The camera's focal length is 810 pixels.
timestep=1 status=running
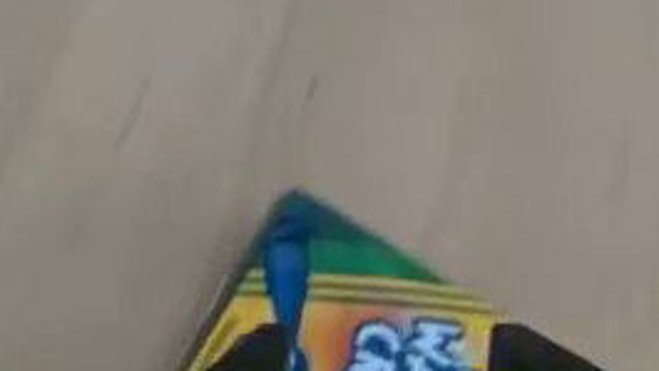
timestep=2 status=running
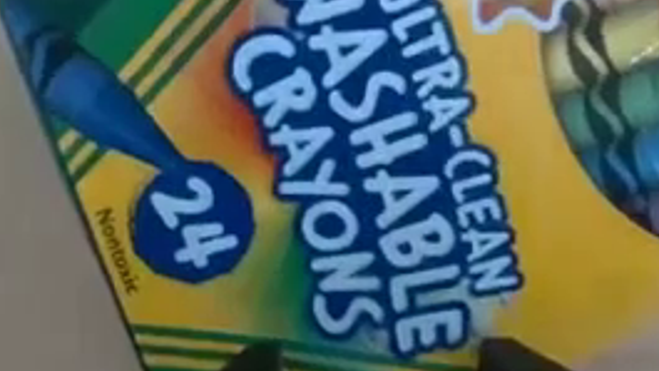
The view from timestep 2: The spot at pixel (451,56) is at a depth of 11cm.
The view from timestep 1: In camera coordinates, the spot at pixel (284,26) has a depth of 21cm.
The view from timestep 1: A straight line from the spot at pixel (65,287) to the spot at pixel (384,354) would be 7cm long.
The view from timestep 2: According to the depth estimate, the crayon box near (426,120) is 11cm from the camera.
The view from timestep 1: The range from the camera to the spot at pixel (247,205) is 19cm.
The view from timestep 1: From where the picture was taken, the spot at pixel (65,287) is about 17cm away.
